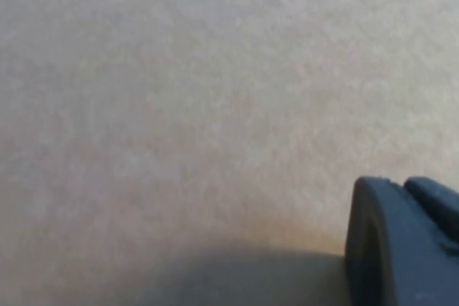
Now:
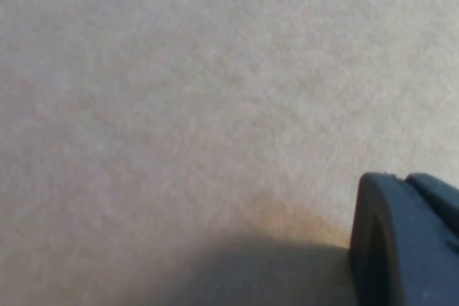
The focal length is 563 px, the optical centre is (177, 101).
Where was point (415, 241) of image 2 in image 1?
on the gripper
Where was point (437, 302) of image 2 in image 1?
on the gripper
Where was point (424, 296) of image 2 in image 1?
on the gripper
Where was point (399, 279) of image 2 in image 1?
on the gripper
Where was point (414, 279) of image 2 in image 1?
on the gripper
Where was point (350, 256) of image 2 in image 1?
on the gripper
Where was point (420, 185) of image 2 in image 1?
on the gripper
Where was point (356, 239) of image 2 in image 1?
on the gripper
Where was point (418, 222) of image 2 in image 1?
on the gripper
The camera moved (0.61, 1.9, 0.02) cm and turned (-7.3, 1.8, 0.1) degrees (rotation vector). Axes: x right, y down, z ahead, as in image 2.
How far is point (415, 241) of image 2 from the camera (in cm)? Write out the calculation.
Same point in image 1: it moves with the camera, so can't triangulate
Estimated depth ~ 9.0 cm
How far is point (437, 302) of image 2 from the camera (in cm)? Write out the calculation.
Same point in image 1: it moves with the camera, so can't triangulate
Estimated depth ~ 7.3 cm
